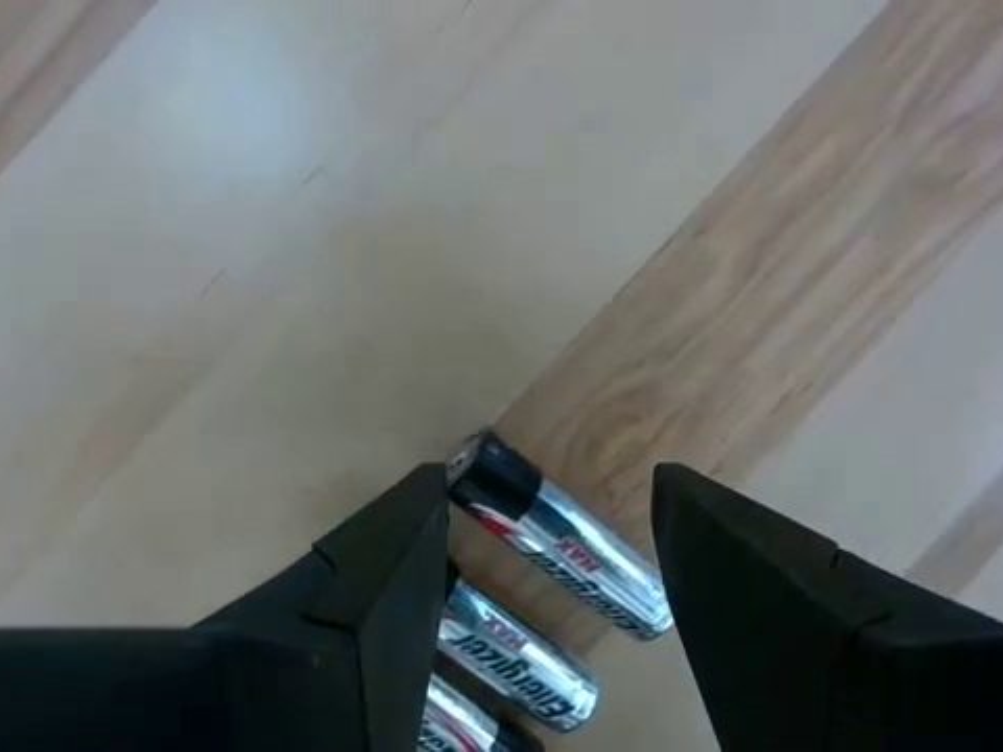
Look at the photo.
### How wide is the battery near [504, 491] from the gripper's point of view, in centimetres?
1.3 cm or so.

